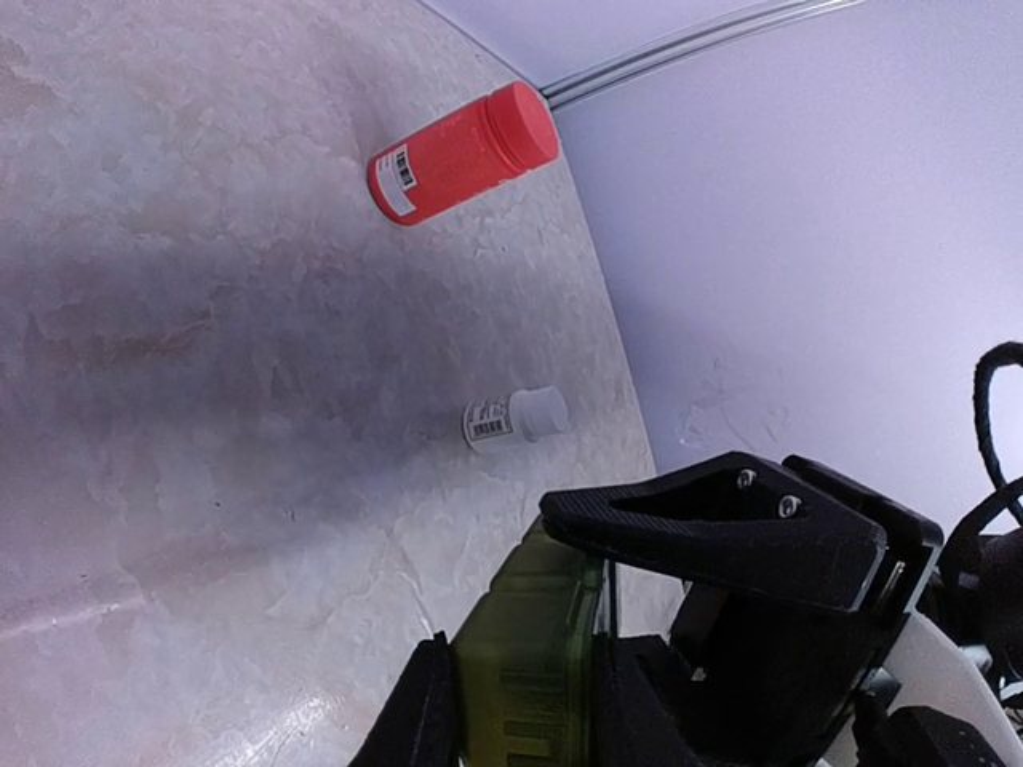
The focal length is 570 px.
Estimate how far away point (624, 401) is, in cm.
65.3
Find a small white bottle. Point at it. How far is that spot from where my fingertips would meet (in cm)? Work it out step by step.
Where the fingertips would meet: pixel (520, 664), depth ≈ 9.4 cm
Small white bottle: pixel (513, 419), depth ≈ 33.3 cm
Ahead = object depth - fingertip depth = 33.3 - 9.4 = 23.9 cm
Right of the fingertips ≈ -0.1 cm
Down from the fingertips ≈ -3.0 cm
Total distance = sqrt(ahead^2 + right^2 + down^2) = sqrt(23.9^2 + (-0.1)^2 + (-3.0)^2) = 24.1 cm
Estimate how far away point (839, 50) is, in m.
0.59
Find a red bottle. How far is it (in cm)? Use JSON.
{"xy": [502, 135], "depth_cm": 28.3}
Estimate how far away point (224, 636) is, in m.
0.18
